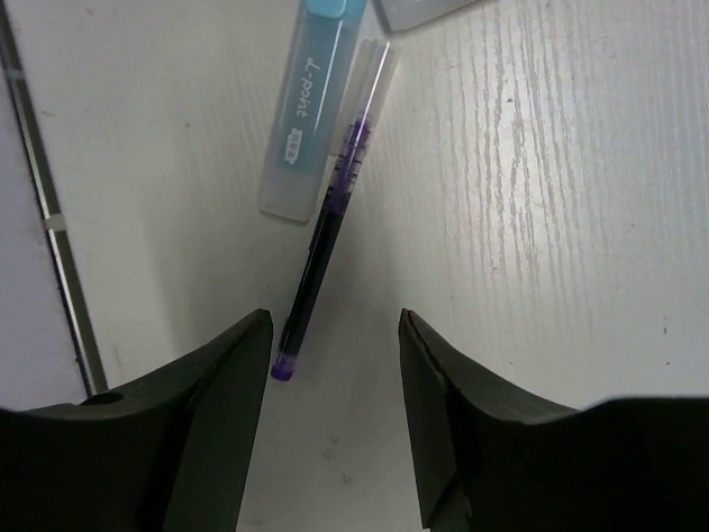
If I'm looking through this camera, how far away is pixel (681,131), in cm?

About 16.1 cm.

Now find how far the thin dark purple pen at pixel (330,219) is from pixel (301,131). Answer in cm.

It comes to 3.6 cm.

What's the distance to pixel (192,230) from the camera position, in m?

Approximately 0.190 m.

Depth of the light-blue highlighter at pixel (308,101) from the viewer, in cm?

The light-blue highlighter at pixel (308,101) sits about 16.9 cm away.

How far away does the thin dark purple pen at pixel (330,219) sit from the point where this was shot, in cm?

About 17.9 cm.

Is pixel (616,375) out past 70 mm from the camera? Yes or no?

yes

